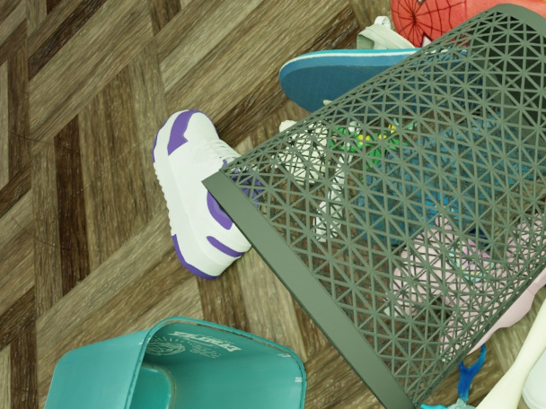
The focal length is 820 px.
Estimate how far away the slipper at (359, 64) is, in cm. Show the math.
Edge pixels: (285, 94), (394, 30)
Actual size parallel to the image plane ≈ 12.1 cm
Size in pixels = √((394 − 285)² + (94 − 30)²) = 126 px
Depth = focal length × actual size / size in pixels = 820 × 12.1 / 126 = 78.7 cm
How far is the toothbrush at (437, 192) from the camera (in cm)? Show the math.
Edge pixels: (386, 191), (500, 191)
Actual size parallel to the image plane ≈ 11.3 cm
Size in pixels = 500 − 386 = 114 px
Depth = focal length × actual size / size in pixels = 820 × 11.3 / 114 = 81.3 cm
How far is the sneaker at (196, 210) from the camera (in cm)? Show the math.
Edge pixels: (179, 111), (220, 275)
Actual size parallel to the image plane ≈ 20.5 cm
Size in pixels = √((220 − 179)² + (275 − 111)²) = 169 px
Depth = focal length × actual size / size in pixels = 820 × 20.5 / 169 = 99.5 cm
